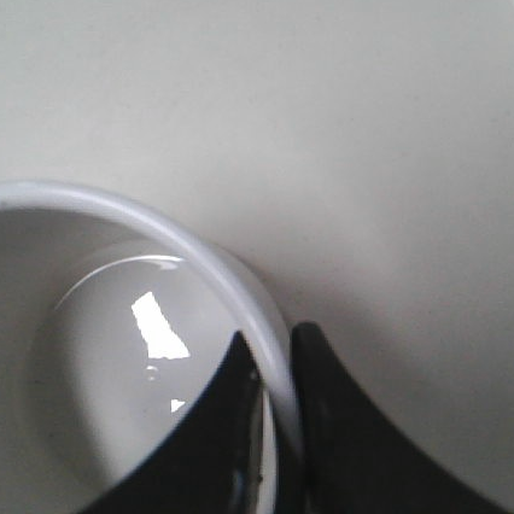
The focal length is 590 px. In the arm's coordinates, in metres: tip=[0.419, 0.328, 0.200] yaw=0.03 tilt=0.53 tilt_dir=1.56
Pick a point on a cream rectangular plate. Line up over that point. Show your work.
Cream rectangular plate: pixel (377, 115)
Spot straight below the gripper: (287, 373)
Offset right in the image ≈ 0.033 m
Offset up in the image ≈ 0.075 m
Image right, in the arm's axes = (cos(yaw), sin(yaw)) = (cos(0.03), sin(0.03)) = (1.000, 0.030)
Image up, in the arm's axes = (-sin(yaw), cos(yaw)) = (-0.030, 1.000)
Move = offset right · image right + offset up · image up = 0.033 · (1.000, 0.030) + 0.075 · (-0.030, 1.000) = (0.031, 0.076) m
Goal = tip + move = (0.419, 0.328) + (0.031, 0.076) = (0.450, 0.404) m
Distance to move = √(0.031² + 0.076²) = 0.082 m
Lined up before moving (within 0.02 m)? 0.082 ≥ 0.02, so no
